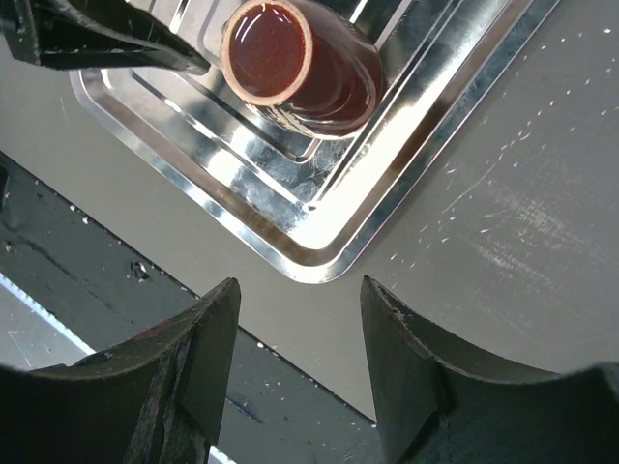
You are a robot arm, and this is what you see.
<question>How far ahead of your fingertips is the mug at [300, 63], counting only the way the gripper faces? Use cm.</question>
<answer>6.7cm</answer>
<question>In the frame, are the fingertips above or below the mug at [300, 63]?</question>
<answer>below</answer>
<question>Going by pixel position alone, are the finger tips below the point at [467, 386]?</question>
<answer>no</answer>
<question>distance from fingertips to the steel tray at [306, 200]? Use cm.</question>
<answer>11.2cm</answer>
